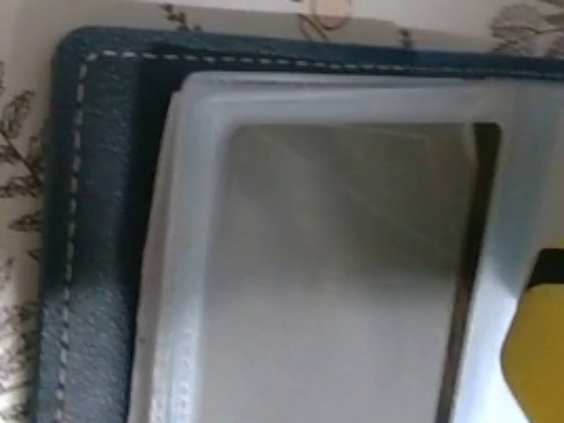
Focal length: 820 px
Input: The surface at [554, 356] is how far from the camera?
Output: 11.9 centimeters
Input: Work out how far the surface at [554, 356] is from the surface at [544, 158].
Output: 4.1 centimeters
Input: Between the surface at [110, 304] and the surface at [544, 158], what's closest to the camera?
Output: the surface at [110, 304]
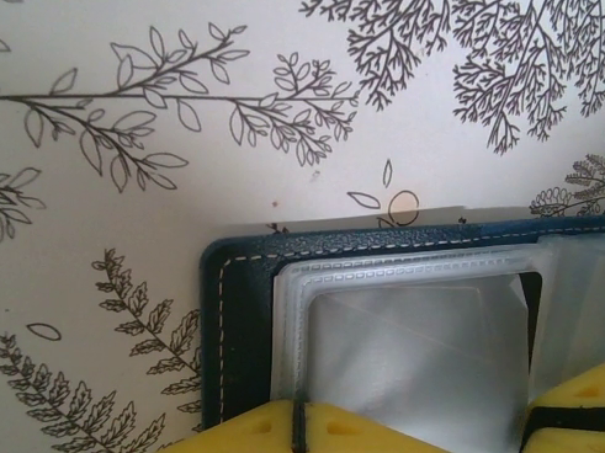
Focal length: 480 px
Input: The surface at [472, 57] is how far from the camera?
Output: 9.5 centimeters
Input: Work out how far the surface at [260, 12] is from the surface at [472, 57].
Output: 4.4 centimeters
Input: Between the surface at [260, 12] and the surface at [589, 408], what's closest to the camera?
Output: the surface at [260, 12]
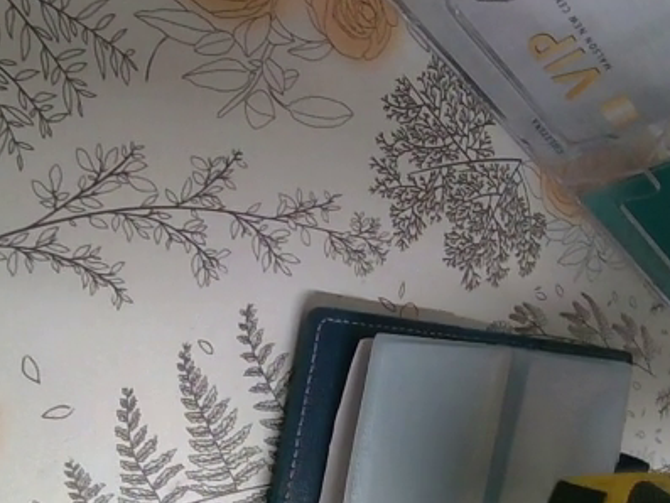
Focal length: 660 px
Input: The surface at [247, 481] is how far from the camera?
Output: 17.7 centimeters
Input: Work out how far the surface at [243, 486] is from the surface at [292, 329].
Output: 4.5 centimeters
Input: Between the surface at [292, 329] and the surface at [83, 43], what's closest to the camera?
Output: the surface at [83, 43]
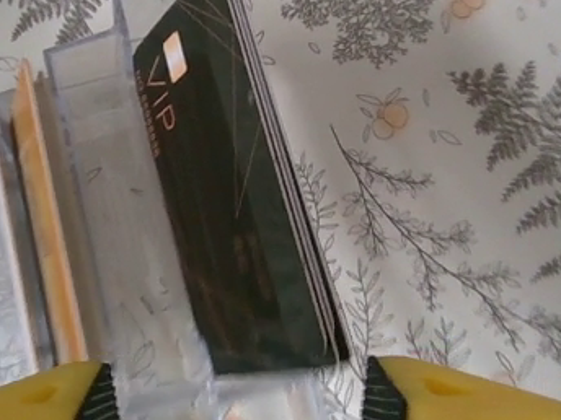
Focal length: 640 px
Input: The surface at [142, 148] is how far from the camera?
Output: 17.2 centimeters
Input: Work out how far the surface at [142, 148] is from the surface at [468, 306].
Output: 13.6 centimeters
